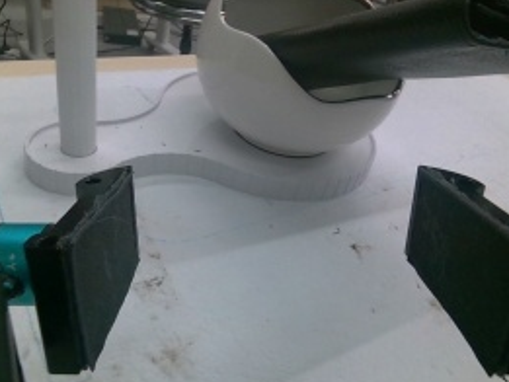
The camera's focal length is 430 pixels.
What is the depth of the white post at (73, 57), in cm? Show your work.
Actual size ≈ 1.9 cm
Edge pixels: (55, 57), (94, 57)
Apparent size = 94 - 55 = 39 px
Depth = focal length * actual size / apparent size = 430 * 1.9 / 39 = 20.9 cm
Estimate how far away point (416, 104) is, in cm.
44.6
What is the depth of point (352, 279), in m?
0.227
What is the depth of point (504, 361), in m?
0.076
